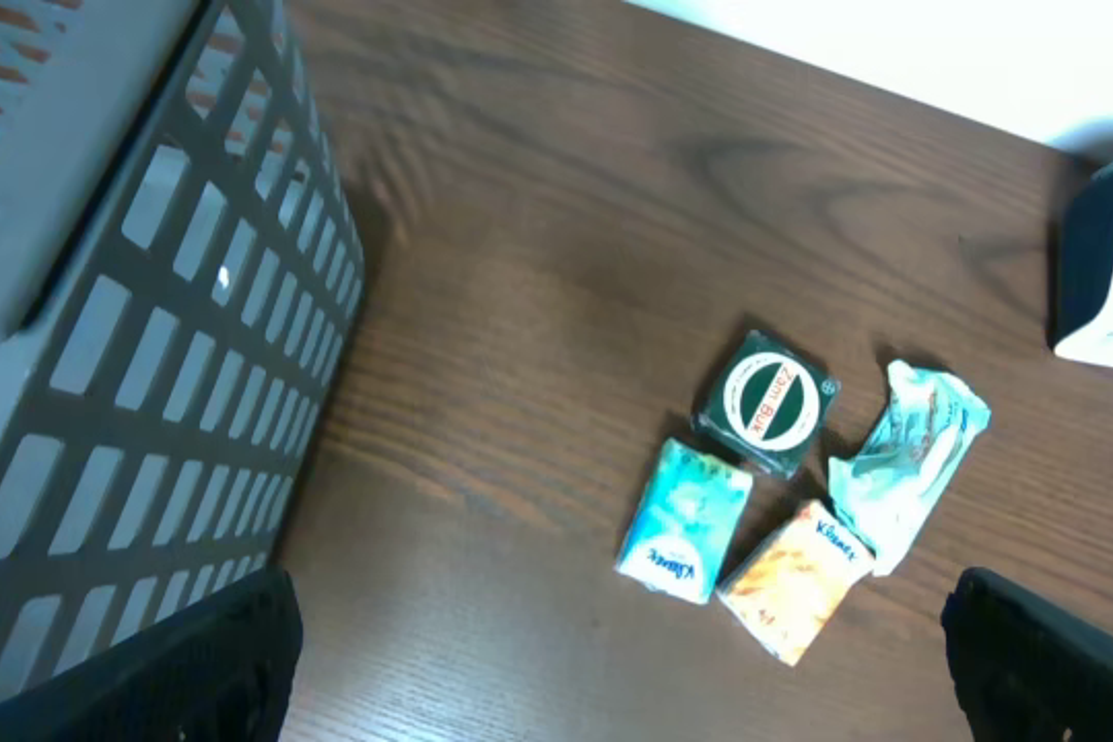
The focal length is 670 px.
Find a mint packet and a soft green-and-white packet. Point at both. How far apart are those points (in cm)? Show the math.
Mint packet: at (697, 491), depth ≈ 35.8 cm
Soft green-and-white packet: at (885, 485), depth ≈ 36.3 cm
Gap across the image ≈ 10.3 cm
Depth gap = 36.3 - 35.8 = 0.5 cm
Straight-line distance = √(gap across the image² + depth gap²) = √(10.3² + 0.5²) = 10.3 cm
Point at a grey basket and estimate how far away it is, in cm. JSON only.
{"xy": [161, 256], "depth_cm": 16.2}
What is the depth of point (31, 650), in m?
0.15
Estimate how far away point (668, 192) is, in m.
0.43
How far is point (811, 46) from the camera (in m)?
0.45
